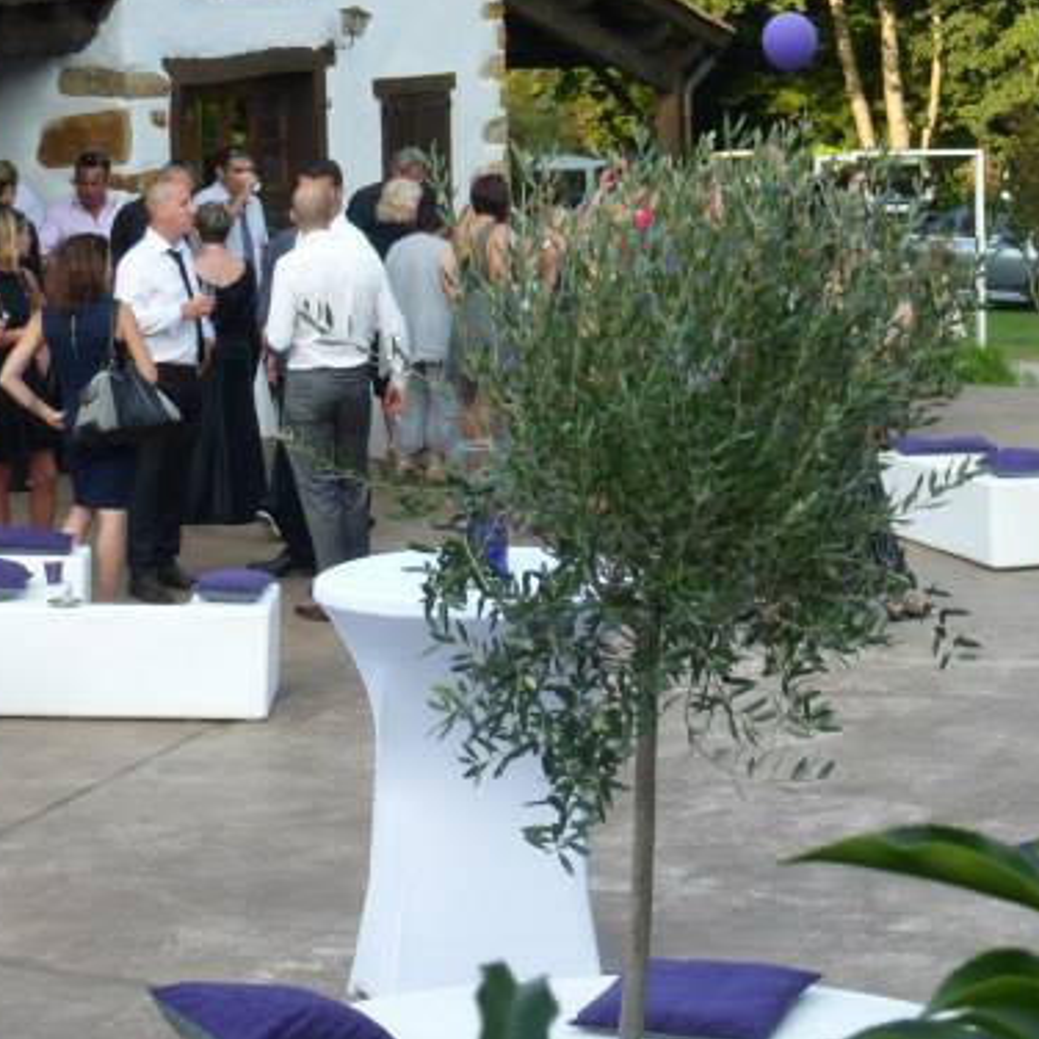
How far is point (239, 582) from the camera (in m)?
11.047
